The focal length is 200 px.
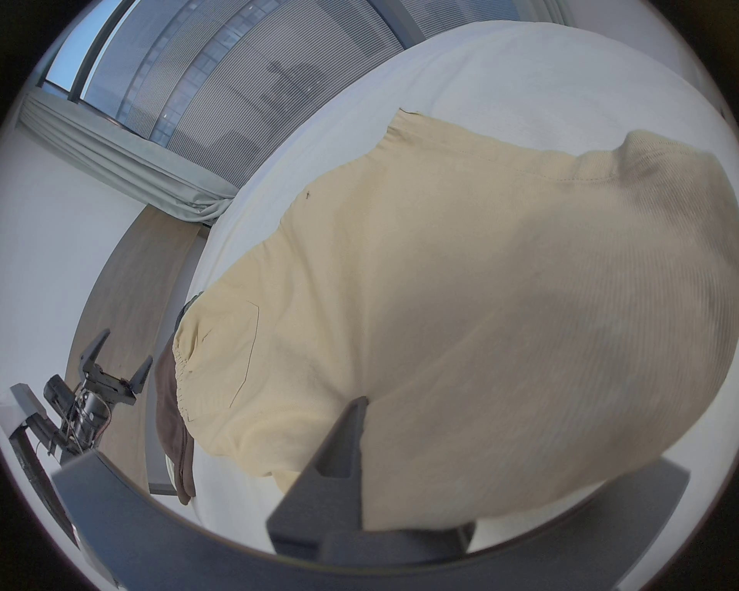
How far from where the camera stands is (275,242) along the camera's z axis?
0.224 metres

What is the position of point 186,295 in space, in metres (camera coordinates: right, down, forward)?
(-0.937, -0.002, 0.810)

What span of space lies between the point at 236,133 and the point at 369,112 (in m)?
1.100

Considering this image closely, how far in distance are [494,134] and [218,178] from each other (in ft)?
4.486

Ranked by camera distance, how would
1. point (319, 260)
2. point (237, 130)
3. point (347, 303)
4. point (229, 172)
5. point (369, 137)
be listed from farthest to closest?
1. point (229, 172)
2. point (237, 130)
3. point (369, 137)
4. point (319, 260)
5. point (347, 303)

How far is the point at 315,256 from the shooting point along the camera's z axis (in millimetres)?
172

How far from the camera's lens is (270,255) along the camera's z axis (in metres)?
0.223

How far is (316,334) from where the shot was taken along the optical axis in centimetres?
15.2

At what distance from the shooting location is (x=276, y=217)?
294 mm

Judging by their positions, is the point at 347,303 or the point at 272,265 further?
the point at 272,265

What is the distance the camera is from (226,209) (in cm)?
98.2

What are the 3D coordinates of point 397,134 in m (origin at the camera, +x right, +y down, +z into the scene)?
(0.032, -0.184, 0.189)

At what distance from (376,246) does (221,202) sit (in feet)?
4.287

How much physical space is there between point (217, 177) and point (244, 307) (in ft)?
3.918

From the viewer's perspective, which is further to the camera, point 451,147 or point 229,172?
point 229,172

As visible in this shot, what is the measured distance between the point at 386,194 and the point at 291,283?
0.122 meters

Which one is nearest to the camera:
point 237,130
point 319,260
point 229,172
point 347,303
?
point 347,303

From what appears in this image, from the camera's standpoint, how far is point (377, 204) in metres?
0.161

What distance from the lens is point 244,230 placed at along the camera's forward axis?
16.06 inches

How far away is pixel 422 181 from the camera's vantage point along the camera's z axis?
149mm

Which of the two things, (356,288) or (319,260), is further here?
(319,260)

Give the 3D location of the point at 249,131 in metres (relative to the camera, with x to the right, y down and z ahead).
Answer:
(-0.669, -0.926, 0.822)

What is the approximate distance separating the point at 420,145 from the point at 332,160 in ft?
0.474
